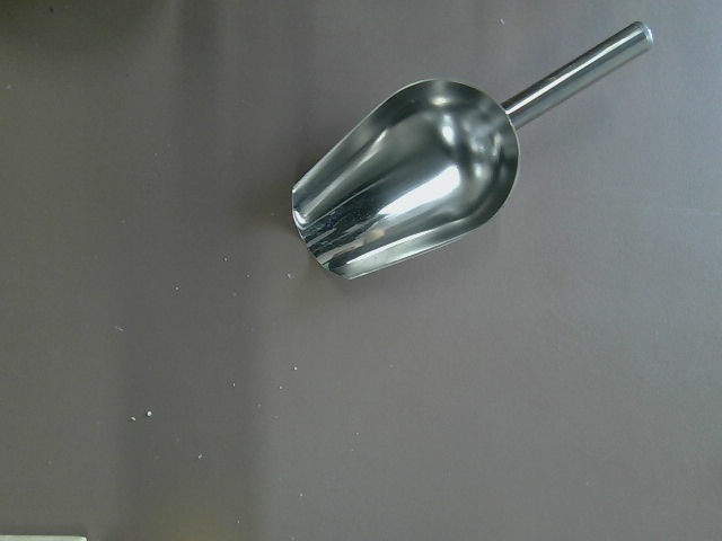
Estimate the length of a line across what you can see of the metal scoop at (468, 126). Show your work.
Real size ≈ 8.0 cm
Opposite edges: (435, 80), (512, 185)
Size in the image = sqrt((512 - 435)^2 + (185 - 80)^2) = 130 px
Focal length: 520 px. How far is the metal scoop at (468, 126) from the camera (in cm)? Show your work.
Distance = focal length * real size / size in the image = 520 * 8.0 / 130 = 32.0 cm
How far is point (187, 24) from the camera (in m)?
0.345
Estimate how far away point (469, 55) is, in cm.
35.3
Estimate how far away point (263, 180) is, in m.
0.349
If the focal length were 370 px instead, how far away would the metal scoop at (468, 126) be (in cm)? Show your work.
Distance = focal length * real size / size in the image = 370 * 8.0 / 130 = 22.8 cm
